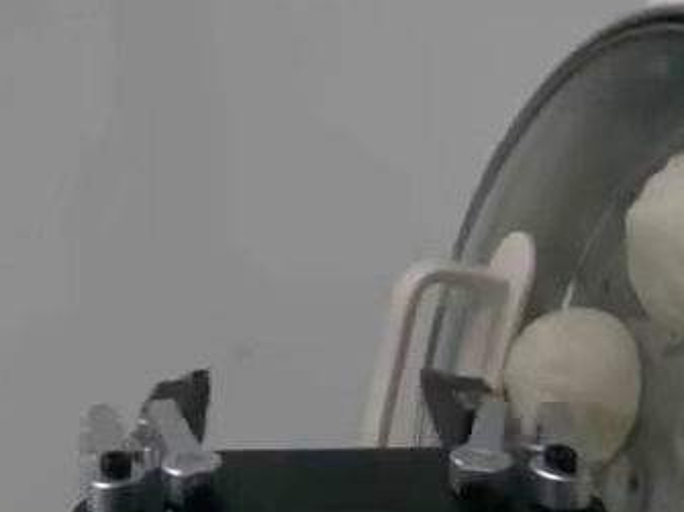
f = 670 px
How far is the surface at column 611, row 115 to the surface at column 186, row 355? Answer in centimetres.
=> 39.1 cm
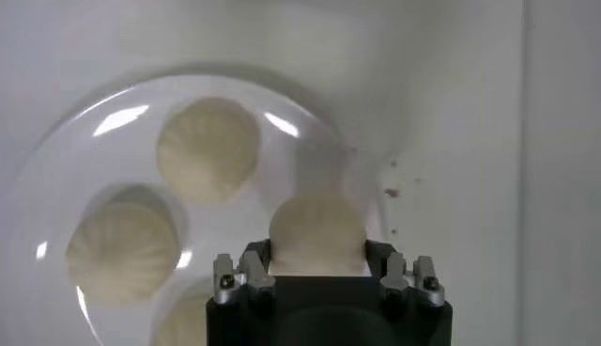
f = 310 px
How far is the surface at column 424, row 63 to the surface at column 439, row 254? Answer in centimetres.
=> 23.2 cm
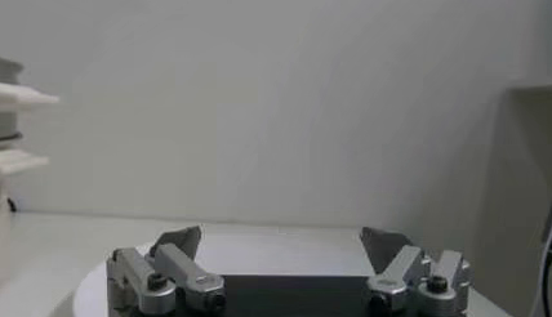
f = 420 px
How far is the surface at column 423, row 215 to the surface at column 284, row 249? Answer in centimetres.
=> 31.2 cm
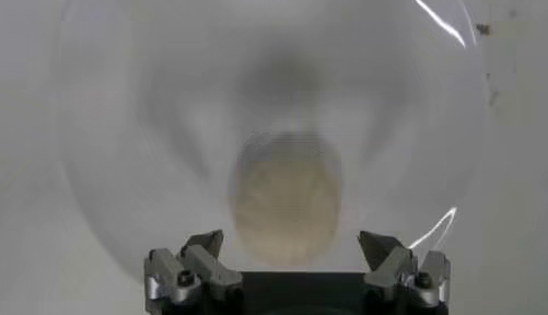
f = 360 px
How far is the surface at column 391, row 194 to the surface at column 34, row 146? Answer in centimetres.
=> 27.4 cm
